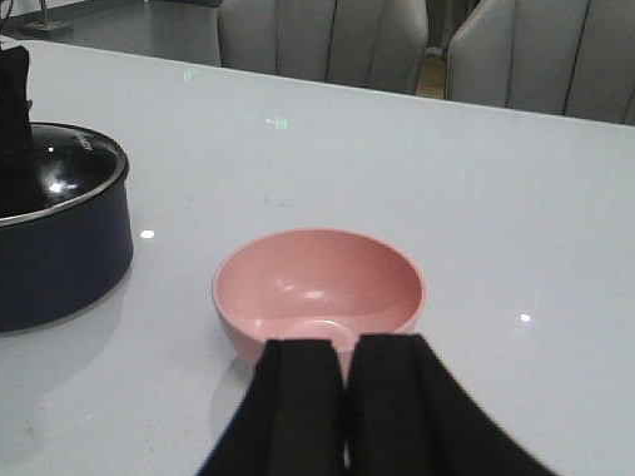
Of point (496, 266) and point (147, 175), the shallower in depth is point (496, 266).
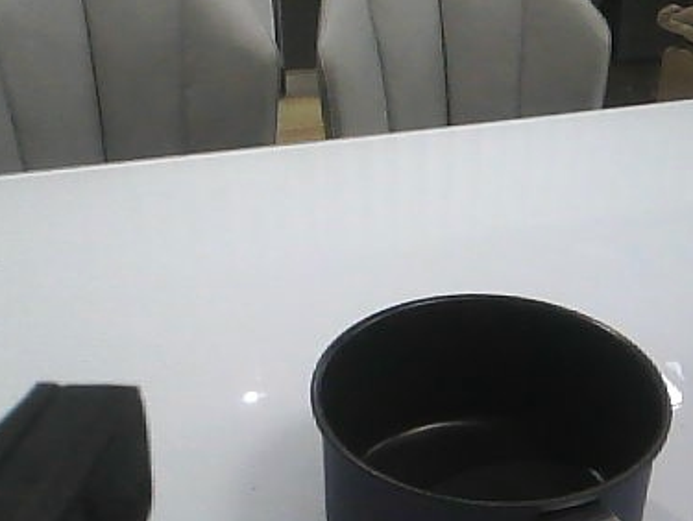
Of point (24, 146) and point (424, 409), the shallower in depth is point (424, 409).
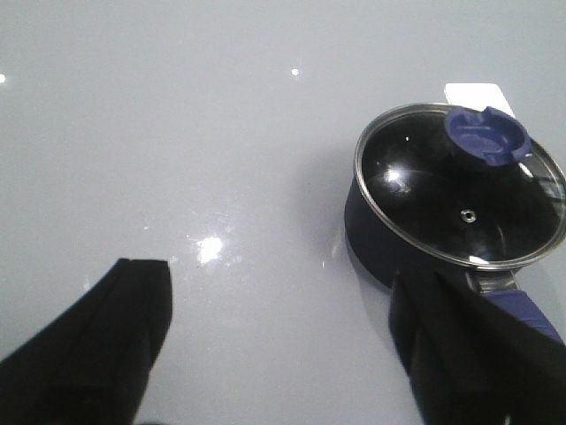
Of point (314, 251) and point (2, 119), the shallower in depth is point (314, 251).
